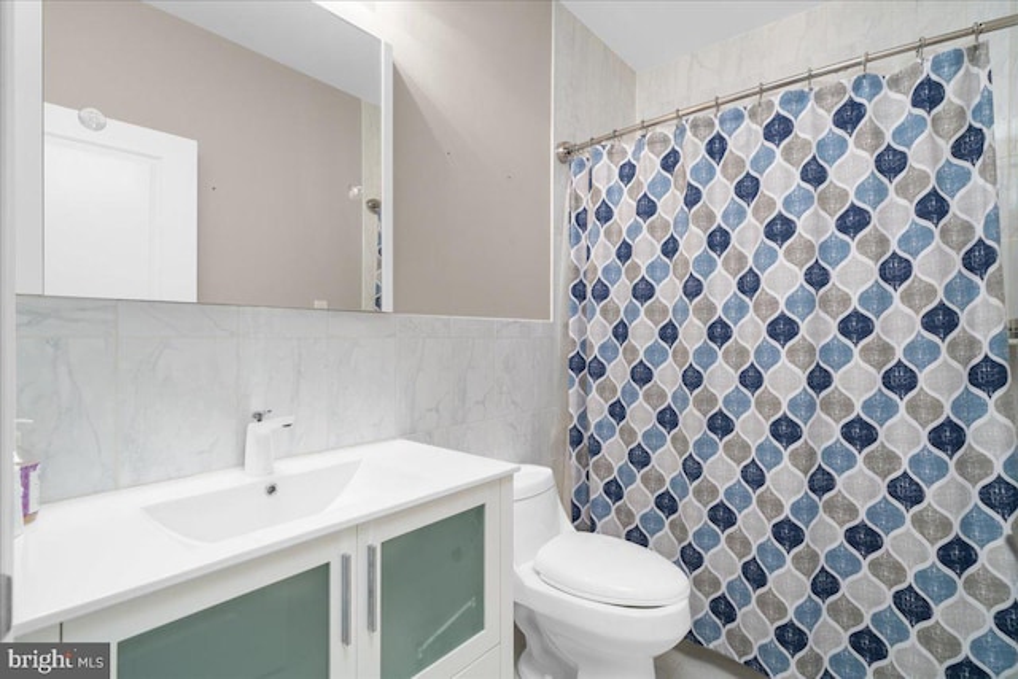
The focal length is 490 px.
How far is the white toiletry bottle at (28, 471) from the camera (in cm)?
74.5
